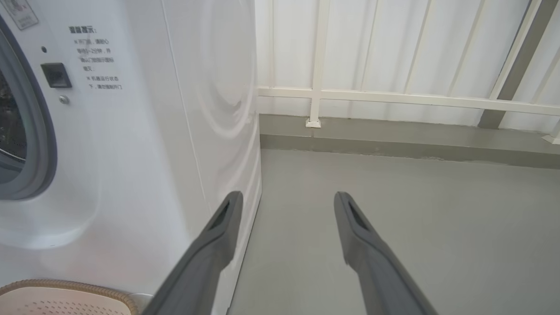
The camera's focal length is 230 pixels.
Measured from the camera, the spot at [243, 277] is 54.1 centimetres away.
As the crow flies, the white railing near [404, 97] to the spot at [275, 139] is 64.7 centimetres.
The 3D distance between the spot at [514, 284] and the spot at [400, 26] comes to 105.0 centimetres.
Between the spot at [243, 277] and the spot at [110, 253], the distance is 31.6 centimetres.
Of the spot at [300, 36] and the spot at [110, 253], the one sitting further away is the spot at [300, 36].
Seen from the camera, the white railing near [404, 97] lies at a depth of 112.5 centimetres.
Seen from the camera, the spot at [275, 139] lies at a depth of 112.7 centimetres.
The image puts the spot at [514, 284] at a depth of 52.6 centimetres.
